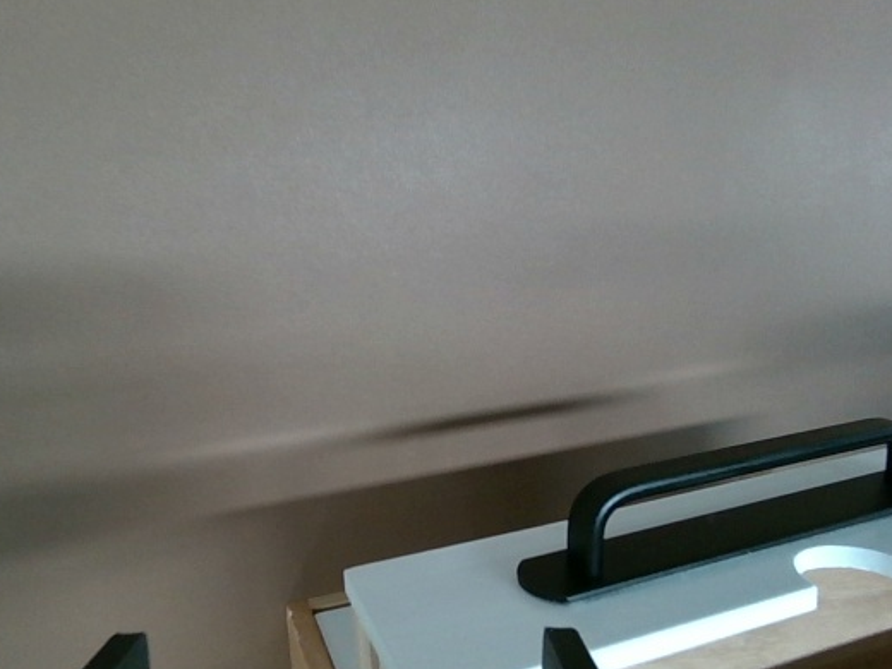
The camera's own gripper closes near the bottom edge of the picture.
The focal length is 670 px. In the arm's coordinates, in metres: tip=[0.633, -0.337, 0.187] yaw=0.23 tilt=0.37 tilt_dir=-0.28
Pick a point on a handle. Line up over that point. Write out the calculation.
Handle: at (628, 486)
Where the gripper would land: (249, 422)
Gap right in the picture ≈ 0.115 m
Gap up in the picture ≈ 0.006 m, ignoring height (the point only appears below the landing spot because of the viewpoint)
Picture right, in the arm's axes = (cos(yaw), sin(yaw)) = (cos(0.23), sin(0.23)) = (0.974, 0.228)
Picture up, in the arm's axes = (-sin(yaw), cos(yaw)) = (-0.228, 0.974)
Move = gap right × picture right + gap up × picture up = 0.115 × (0.974, 0.228) + 0.006 × (-0.228, 0.974) = (0.111, 0.032) m
Goal = tip + move = (0.633, -0.337) + (0.111, 0.032) = (0.744, -0.305) m
Length of the move = √(0.111² + 0.032²) = 0.116 m
Lined up before moving (within 0.02 m)? 0.116 ≥ 0.02, so no
